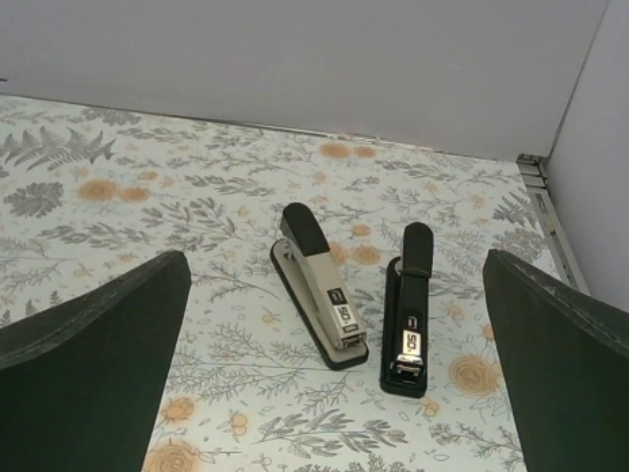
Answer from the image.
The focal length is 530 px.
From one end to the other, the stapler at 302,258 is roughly 14.5 cm.
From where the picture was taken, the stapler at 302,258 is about 46.5 cm away.
